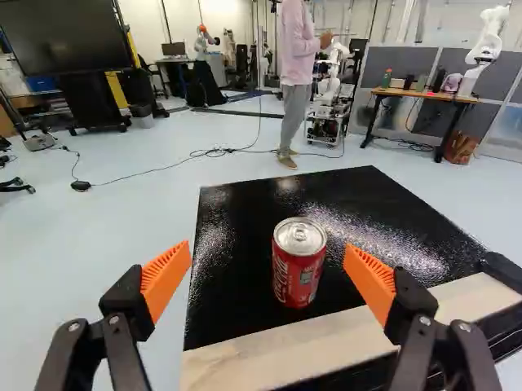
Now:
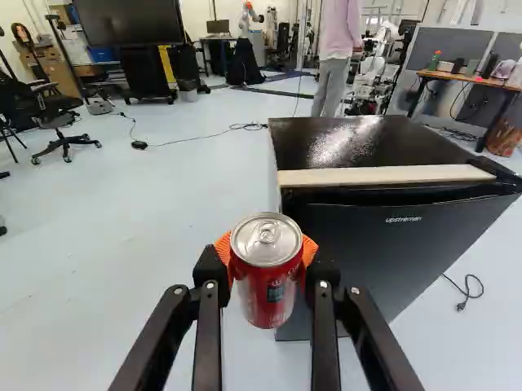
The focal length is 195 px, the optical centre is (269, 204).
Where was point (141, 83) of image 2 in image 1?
[87, 112]
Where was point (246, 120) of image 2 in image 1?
[208, 146]
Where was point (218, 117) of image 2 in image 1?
[178, 144]
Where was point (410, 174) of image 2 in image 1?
hidden
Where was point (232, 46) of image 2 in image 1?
[190, 67]
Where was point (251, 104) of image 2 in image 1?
[213, 127]
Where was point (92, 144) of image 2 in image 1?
[24, 190]
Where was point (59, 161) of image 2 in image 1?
out of view
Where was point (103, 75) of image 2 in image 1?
[44, 105]
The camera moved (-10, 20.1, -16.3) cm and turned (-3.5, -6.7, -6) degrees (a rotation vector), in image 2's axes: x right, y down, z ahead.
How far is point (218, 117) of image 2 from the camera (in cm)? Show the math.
In image 1: (178, 144)
Lens distortion: small
Without the rotation = (178, 144) rotated by (3.5, 6.7, 6) degrees = (210, 126)
Shift in y = 126 - 117 = 9 px, too small to triangulate
Depth: about 311.5 cm
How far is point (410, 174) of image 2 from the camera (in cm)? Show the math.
In image 1: hidden, so can't triangulate
Depth: about 37.9 cm
